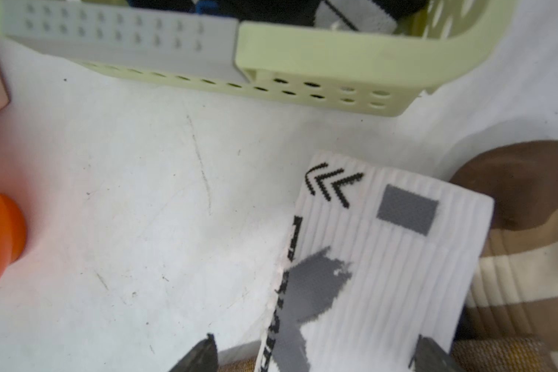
> Question for the scene: gripper goes 2.2 inches ahead in its facing direction — is the white sock at (x=390, y=230) still beyond it? Reply YES or NO.
NO.
> How far sideways must you move the gripper to be aligned with the white sock at (x=390, y=230)?
Right by 1.2 inches.
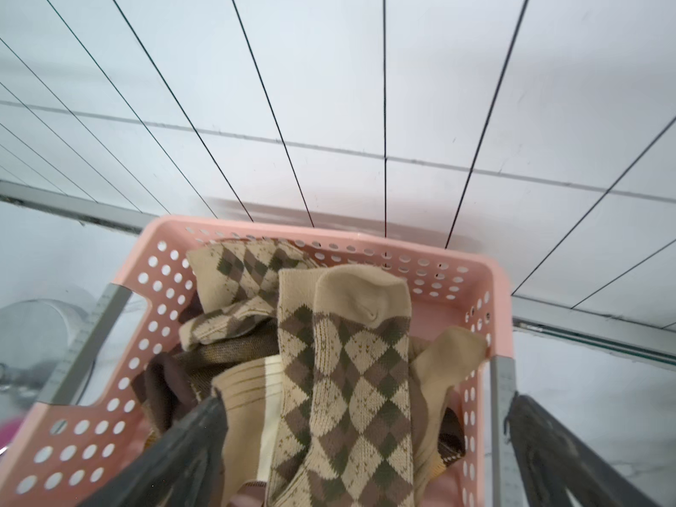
> Question for the scene: gripper goes 3 inches ahead in its facing direction — is the brown-and-tan argyle sock at (x=357, y=466) still beyond it? Reply YES or NO.
NO.
> How far sideways must you move the gripper to be aligned with the pink basket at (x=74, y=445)?
Left by 8.2 inches.
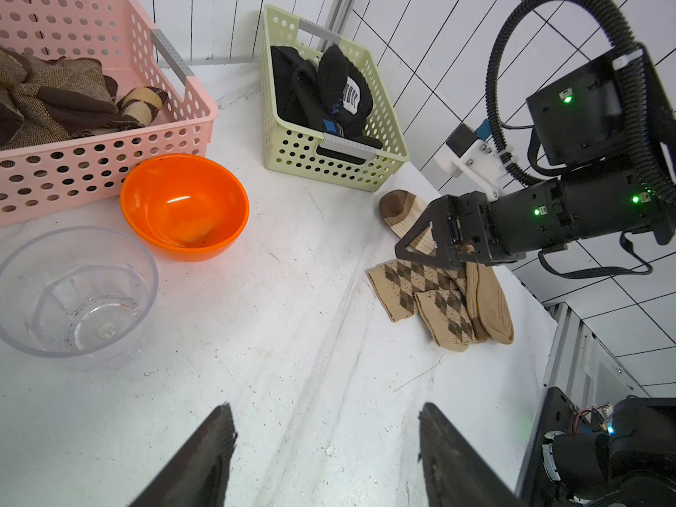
> Question for the scene: gripper goes 21 inches ahead in its facing direction — is the tan sock at (x=489, y=312) still beyond it? Reply YES or NO.
NO.
> How far sideways must you move the gripper to be aligned with the pink basket at (x=13, y=191)?
Left by 9.7 inches.
